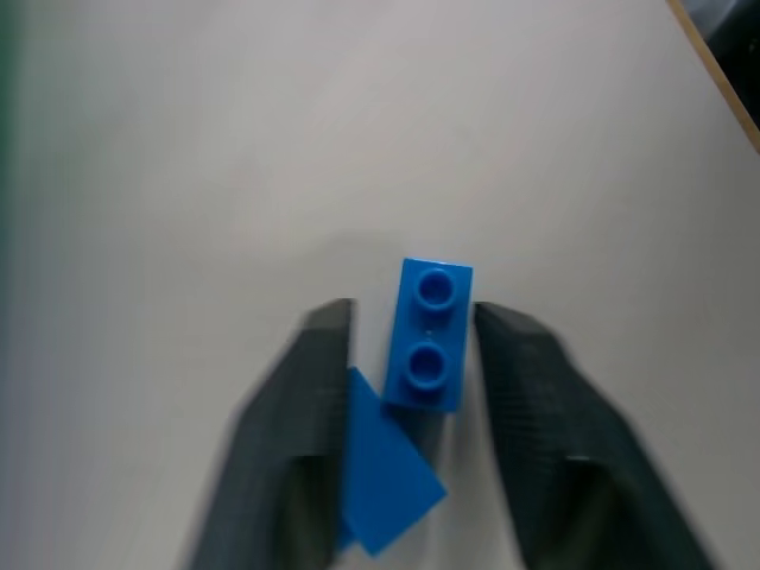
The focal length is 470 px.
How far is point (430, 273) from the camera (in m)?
0.110
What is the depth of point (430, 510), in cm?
9.9
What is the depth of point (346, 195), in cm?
13.6
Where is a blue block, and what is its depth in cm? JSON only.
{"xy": [425, 359], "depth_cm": 10.5}
